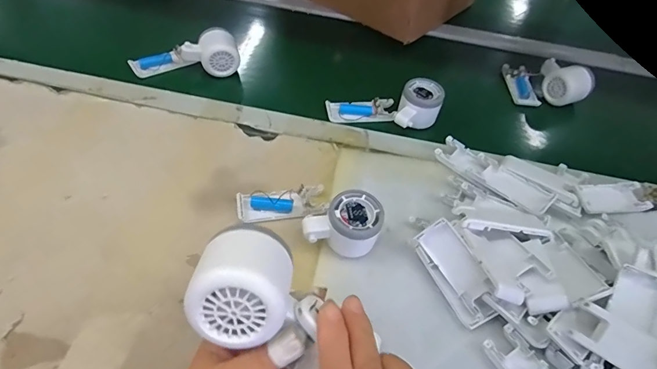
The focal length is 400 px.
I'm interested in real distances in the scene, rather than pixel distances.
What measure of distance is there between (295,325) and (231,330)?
37 mm

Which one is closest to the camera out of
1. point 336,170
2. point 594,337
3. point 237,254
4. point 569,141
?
point 237,254

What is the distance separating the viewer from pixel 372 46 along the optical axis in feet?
2.322

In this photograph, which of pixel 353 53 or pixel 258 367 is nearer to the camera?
pixel 258 367

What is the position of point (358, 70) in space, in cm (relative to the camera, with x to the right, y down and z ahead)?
(5.1, -19.4, 68.0)

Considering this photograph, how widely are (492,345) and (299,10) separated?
26.68 inches

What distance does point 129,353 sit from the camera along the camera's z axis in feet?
1.208

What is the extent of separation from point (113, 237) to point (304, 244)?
0.214 metres

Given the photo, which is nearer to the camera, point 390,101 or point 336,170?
point 336,170

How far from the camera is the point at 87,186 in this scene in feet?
1.623

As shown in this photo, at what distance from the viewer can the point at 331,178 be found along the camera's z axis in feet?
1.717

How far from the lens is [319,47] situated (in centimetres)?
71.6

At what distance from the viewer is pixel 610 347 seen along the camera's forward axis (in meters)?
0.361

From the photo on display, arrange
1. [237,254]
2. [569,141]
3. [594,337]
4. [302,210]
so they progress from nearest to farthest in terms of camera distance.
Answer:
[237,254]
[594,337]
[302,210]
[569,141]

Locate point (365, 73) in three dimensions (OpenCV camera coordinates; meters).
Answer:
(0.063, -0.186, 0.674)

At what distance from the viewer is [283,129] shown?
0.570m

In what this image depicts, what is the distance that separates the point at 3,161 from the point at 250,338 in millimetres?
475

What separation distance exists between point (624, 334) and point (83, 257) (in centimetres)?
53.6

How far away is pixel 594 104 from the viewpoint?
3.576 ft

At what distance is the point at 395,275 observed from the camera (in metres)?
0.443

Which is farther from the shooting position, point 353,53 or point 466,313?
point 353,53

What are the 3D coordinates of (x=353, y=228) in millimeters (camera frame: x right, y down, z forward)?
(25, 46, 411)

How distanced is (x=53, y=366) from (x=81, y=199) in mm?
199
